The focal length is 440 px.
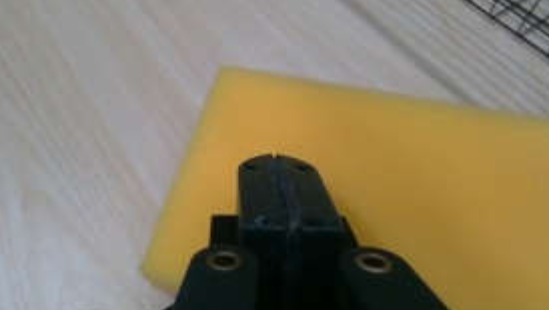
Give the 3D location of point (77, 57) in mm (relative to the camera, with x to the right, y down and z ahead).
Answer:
(-87, -43, 184)

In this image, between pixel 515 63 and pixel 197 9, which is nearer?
pixel 515 63

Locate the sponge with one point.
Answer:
(429, 181)

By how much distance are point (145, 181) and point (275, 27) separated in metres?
0.085

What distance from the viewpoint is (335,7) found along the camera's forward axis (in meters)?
0.189

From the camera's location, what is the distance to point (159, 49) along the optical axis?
0.183 metres

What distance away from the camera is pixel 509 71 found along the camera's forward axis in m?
0.170

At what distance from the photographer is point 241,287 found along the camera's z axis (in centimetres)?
6.3

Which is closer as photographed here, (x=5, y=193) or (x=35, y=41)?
(x=5, y=193)

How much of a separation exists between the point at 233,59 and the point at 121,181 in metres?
0.067

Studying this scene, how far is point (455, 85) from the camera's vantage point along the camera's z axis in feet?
0.550

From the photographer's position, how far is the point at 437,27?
0.181 meters

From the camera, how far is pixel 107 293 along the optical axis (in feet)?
0.445

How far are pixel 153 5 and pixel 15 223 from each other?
0.368 feet

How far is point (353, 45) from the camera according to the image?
179 mm

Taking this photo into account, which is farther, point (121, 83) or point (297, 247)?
point (121, 83)

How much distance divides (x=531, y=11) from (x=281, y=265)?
165 millimetres

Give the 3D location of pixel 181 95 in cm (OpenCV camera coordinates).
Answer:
(-3.7, -2.4, 17.1)
